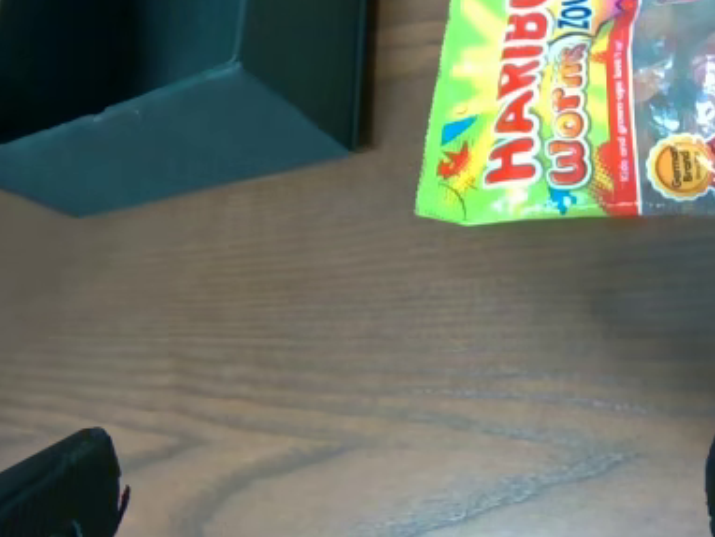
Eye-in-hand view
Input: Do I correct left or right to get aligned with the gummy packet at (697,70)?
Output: Right
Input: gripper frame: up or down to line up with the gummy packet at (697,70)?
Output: Up
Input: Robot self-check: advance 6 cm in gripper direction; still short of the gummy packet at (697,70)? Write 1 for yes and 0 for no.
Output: 1
